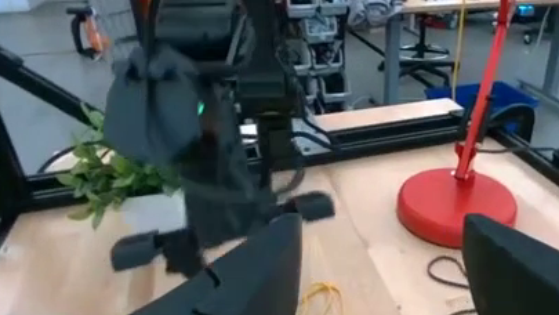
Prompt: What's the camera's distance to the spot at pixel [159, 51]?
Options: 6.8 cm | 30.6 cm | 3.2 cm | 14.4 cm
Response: 30.6 cm

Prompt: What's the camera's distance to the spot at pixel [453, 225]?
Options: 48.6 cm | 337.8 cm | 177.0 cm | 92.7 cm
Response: 48.6 cm

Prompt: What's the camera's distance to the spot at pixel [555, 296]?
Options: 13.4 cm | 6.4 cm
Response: 6.4 cm

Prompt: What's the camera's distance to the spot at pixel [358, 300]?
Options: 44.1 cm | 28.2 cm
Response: 44.1 cm

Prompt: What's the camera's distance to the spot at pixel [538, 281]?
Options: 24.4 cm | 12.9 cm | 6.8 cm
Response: 6.8 cm

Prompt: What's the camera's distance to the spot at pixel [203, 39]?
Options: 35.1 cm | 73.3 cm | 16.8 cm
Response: 35.1 cm

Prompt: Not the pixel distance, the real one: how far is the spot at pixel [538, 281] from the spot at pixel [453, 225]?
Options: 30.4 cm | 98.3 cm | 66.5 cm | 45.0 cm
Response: 45.0 cm

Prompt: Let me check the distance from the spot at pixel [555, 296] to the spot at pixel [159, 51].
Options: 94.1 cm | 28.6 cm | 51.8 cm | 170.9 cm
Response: 28.6 cm

